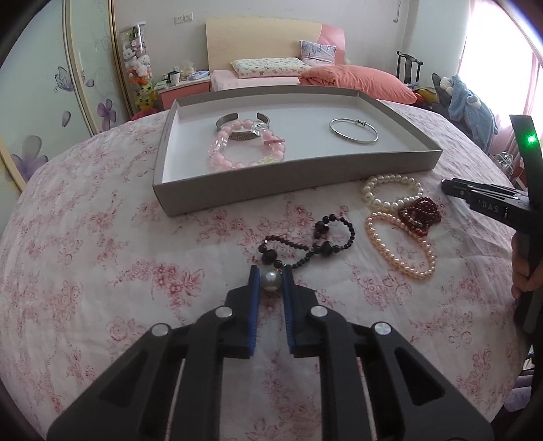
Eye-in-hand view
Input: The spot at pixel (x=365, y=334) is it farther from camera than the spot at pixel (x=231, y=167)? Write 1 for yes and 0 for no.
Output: 0
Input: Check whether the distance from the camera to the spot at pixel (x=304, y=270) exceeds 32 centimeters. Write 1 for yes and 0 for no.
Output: 0
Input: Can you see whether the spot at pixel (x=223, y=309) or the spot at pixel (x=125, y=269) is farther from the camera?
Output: spot at pixel (x=125, y=269)
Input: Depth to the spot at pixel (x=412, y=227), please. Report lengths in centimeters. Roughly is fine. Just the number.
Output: 15
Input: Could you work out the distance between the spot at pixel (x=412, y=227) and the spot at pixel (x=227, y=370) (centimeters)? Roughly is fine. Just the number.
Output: 18
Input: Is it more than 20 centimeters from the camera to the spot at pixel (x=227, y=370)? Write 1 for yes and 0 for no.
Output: 0
